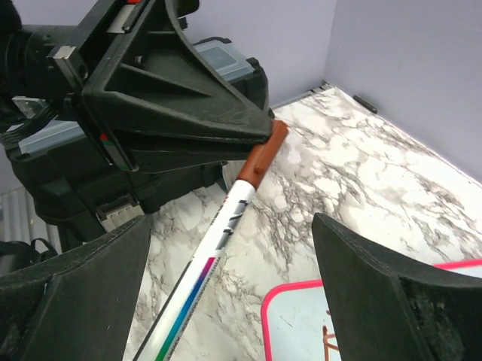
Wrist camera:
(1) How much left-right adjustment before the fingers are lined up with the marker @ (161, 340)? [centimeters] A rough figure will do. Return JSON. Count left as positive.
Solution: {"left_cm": 2}
